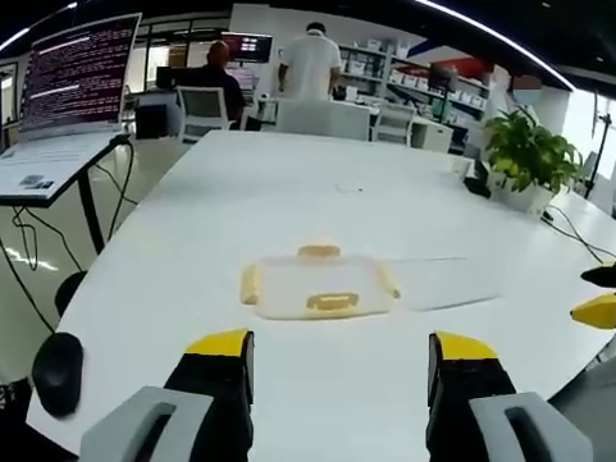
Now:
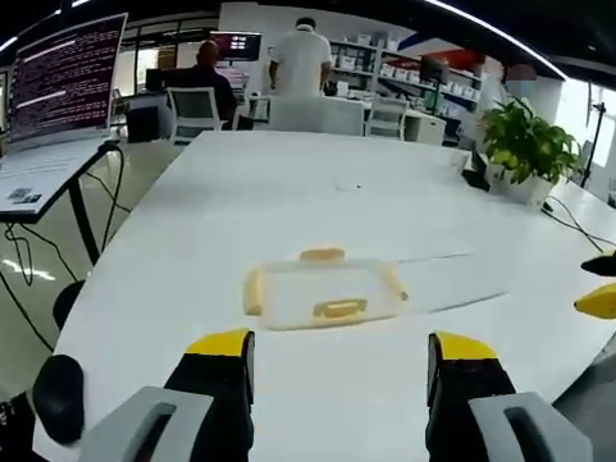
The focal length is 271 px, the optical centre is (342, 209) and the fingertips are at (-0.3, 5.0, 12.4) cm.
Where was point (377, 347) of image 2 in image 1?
[367, 340]
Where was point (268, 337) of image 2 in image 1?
[263, 325]
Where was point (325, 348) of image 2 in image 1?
[317, 339]
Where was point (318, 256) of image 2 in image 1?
[315, 253]
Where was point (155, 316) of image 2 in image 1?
[155, 305]
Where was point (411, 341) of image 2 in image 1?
[405, 337]
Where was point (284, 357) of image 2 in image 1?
[280, 347]
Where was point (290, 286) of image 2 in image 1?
[286, 279]
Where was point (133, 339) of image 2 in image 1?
[133, 326]
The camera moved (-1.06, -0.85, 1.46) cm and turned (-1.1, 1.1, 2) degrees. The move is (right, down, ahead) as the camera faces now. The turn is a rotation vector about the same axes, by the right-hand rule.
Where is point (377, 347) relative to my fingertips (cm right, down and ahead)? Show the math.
In image 1: (367, 340)
Lens distortion: too large to triangulate
Depth ≈ 26.7 cm
Right of the camera ≈ 3.7 cm
Down from the camera ≈ 15.1 cm
From the fingertips = (right, down, depth) − fingertips = (3.7, 15.1, 26.7) − (-0.3, 5.0, 12.4) = (4.0, 10.1, 14.3) cm
If I closed now, would that point be between the fingertips? no
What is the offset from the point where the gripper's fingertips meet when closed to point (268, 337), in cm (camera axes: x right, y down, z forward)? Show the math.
In image 1: (263, 325)
Lens distortion: large, but it has little effect on this depth
With the camera's turn undone = (263, 325) rotated by (1.1, -1.1, -2) degrees = (262, 322)
Shift in y = 322 − 337 = -15 px
Pixels from centre = 322 − 209 = 113 px
Depth = (focal length × move down − pixels from centre × move ahead) ÷ shift = (271 × (-0.85) − 113 × 1.46) ÷ (-15) = (-230.35 − 164.98) ÷ (-15) = -395.33 ÷ (-15) = 26.4 cm
Right of the camera ≈ -8.1 cm
Down from the camera ≈ 14.0 cm
From the fingertips = (right, down, depth) − fingertips = (-8.1, 14.0, 26.4) − (-0.3, 5.0, 12.4) = (-7.8, 9.0, 14.0) cm
If I closed now, would that point be between the fingertips? no
